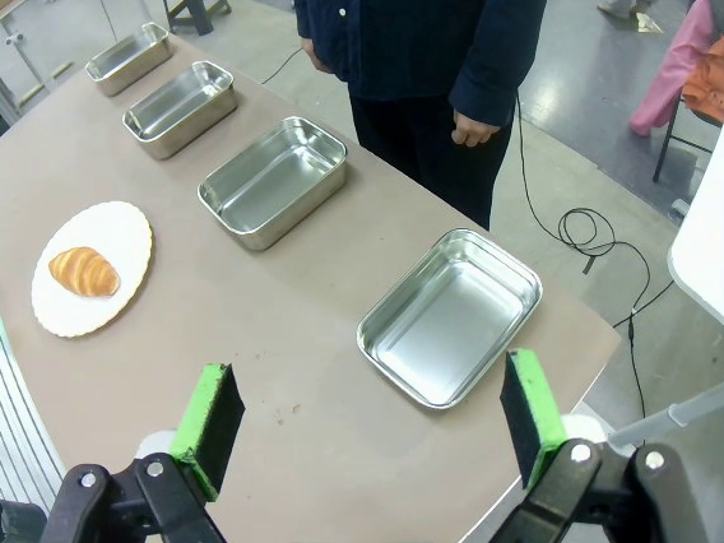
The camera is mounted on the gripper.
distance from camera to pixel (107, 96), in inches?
32.0
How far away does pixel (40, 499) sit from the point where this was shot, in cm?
56.5
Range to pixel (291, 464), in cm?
44.5
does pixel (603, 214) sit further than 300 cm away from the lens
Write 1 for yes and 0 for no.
0
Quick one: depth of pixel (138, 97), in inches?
31.1
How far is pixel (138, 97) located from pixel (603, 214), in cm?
157.5
